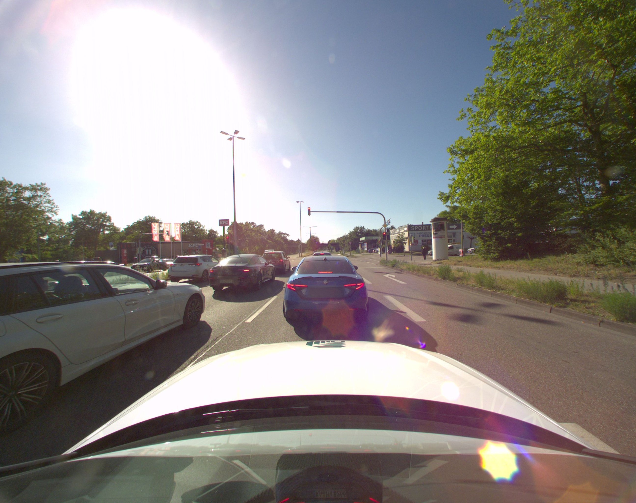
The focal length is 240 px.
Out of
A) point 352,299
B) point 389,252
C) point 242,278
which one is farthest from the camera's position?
point 389,252

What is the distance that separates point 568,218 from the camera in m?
10.5

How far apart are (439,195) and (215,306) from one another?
83.3 ft

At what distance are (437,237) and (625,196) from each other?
1339 cm

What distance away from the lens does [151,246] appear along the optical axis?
67090mm

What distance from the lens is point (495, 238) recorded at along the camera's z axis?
47.9 feet

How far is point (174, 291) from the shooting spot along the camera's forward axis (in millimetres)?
4361

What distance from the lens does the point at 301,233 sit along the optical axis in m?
61.7

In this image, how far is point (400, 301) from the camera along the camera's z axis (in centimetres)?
713

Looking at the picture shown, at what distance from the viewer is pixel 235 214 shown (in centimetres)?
2604

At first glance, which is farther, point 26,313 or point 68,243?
point 68,243

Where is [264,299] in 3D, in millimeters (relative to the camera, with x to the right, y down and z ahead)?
(-1837, 1552, 7599)

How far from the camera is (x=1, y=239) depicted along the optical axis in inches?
740

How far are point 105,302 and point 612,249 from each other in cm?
1490

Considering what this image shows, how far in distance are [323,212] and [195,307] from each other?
20.6m

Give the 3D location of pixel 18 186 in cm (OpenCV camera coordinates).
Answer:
(-2628, -541, 2060)

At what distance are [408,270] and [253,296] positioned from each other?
1129 centimetres

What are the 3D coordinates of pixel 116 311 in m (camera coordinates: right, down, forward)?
(-2.70, 0.79, 3.12)

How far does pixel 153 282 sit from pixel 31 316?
1.73 metres

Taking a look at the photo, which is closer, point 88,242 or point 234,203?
point 234,203

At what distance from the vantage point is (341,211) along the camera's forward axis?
24811mm

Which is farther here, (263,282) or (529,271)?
(529,271)

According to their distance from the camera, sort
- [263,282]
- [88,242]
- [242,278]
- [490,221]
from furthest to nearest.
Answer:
[88,242] > [490,221] > [263,282] > [242,278]
